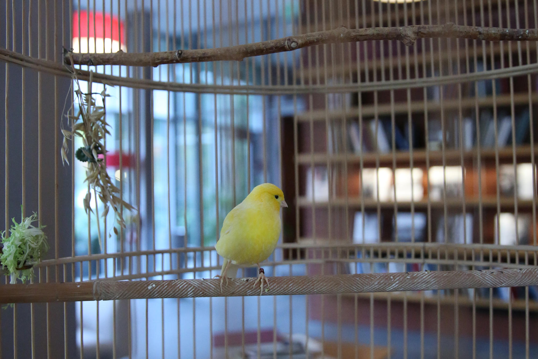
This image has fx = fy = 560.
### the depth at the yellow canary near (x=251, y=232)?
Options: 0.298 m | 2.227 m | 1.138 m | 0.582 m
0.582 m

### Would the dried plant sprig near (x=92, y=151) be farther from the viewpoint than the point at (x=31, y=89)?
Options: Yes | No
No

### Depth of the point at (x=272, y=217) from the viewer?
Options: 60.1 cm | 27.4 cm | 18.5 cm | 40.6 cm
60.1 cm

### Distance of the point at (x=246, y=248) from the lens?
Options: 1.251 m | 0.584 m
0.584 m

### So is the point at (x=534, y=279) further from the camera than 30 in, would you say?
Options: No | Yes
No

